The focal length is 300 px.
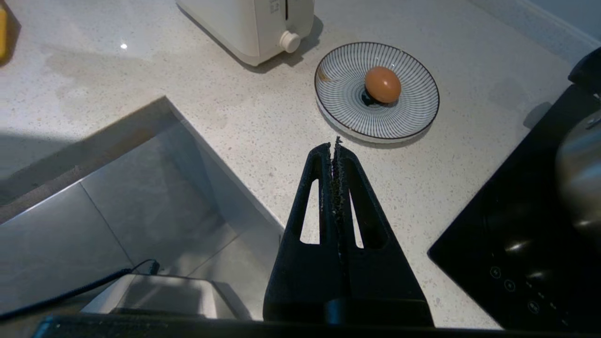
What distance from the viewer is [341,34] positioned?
20.43 inches

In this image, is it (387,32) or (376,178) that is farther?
(387,32)

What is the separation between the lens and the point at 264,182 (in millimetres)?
373

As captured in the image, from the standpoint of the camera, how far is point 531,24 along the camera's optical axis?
561 millimetres

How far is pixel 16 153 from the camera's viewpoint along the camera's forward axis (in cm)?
35.7

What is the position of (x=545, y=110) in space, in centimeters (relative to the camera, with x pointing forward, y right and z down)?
(47.6, 38.4, -9.1)

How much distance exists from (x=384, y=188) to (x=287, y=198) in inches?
4.92

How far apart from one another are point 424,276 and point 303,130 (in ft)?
0.763

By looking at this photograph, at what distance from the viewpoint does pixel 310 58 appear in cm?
48.3

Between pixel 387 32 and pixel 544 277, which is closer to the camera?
pixel 544 277

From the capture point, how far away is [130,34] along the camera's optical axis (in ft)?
1.528

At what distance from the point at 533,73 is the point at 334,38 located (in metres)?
0.346

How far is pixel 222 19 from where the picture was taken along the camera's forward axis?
404mm

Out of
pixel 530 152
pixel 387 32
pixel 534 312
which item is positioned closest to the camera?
pixel 534 312

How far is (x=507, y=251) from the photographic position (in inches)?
13.73

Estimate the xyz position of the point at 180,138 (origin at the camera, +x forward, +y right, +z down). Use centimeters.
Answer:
(43.7, -17.8, -4.4)

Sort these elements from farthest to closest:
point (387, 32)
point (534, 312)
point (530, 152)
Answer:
point (387, 32)
point (530, 152)
point (534, 312)

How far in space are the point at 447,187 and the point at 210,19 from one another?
0.398 m

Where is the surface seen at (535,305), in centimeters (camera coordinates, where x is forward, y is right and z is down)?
(32.0, 24.7, 14.7)

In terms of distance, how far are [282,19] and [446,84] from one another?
27.9 centimetres

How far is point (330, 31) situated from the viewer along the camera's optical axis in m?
0.520

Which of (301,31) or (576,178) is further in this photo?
(301,31)

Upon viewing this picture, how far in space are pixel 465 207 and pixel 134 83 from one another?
0.474 m
